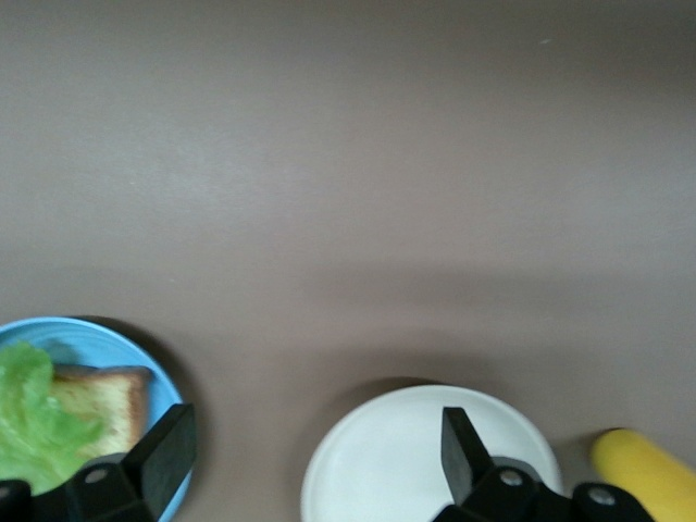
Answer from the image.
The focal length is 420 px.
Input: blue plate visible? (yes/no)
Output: Yes
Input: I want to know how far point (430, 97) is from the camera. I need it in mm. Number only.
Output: 317
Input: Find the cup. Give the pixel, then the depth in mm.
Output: No cup in view
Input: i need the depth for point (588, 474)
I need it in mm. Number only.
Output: 347
